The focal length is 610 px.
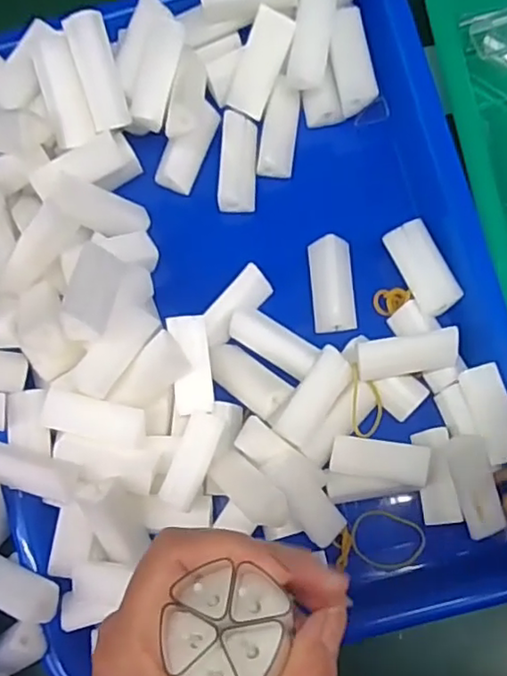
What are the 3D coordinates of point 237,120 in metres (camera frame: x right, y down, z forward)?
(-0.008, -0.105, 0.337)

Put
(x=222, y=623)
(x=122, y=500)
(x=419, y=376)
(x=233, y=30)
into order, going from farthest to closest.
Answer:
(x=233, y=30), (x=419, y=376), (x=122, y=500), (x=222, y=623)

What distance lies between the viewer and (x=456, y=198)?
30.9 centimetres

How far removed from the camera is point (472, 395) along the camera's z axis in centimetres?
27.9

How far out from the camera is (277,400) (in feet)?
0.925

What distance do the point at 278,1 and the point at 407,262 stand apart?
139mm

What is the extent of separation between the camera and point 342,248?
319mm

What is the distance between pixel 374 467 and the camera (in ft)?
0.908

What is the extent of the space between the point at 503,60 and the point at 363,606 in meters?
0.282

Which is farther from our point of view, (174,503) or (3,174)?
(3,174)

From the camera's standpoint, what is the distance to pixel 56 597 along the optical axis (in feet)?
0.835

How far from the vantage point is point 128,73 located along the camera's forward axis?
32.5 centimetres

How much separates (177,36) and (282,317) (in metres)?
0.141

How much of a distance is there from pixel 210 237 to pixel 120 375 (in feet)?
0.355

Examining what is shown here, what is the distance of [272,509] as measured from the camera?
9.73 inches

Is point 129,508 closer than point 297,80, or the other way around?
point 129,508

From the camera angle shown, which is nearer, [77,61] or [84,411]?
[84,411]

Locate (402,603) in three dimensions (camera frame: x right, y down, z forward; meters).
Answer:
(0.072, 0.128, 0.271)

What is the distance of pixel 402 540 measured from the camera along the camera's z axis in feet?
0.924

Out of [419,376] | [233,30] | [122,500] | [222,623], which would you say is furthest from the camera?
[233,30]

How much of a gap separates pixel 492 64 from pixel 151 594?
308 mm

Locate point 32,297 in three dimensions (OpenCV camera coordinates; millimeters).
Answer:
(-104, -15, 298)
